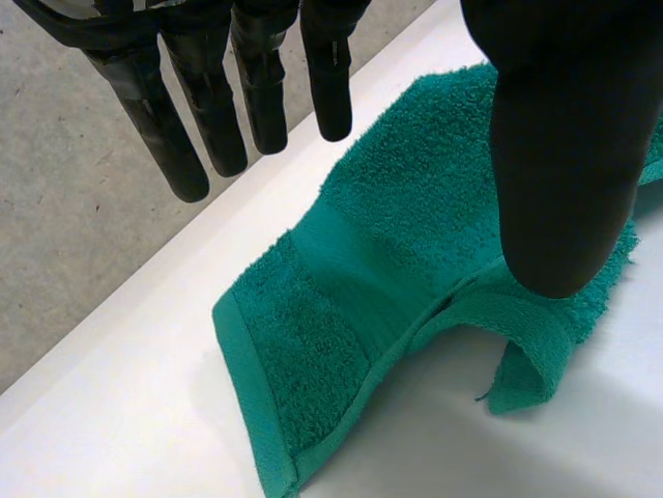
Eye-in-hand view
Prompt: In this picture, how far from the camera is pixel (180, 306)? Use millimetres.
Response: 363 millimeters from the camera.

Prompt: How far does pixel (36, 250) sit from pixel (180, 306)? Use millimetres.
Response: roughly 311 millimeters

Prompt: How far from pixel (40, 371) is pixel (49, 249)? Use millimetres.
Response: That's roughly 160 millimeters.

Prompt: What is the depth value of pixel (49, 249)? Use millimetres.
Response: It's about 541 millimeters away.

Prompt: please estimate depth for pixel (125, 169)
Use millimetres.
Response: About 579 millimeters from the camera.

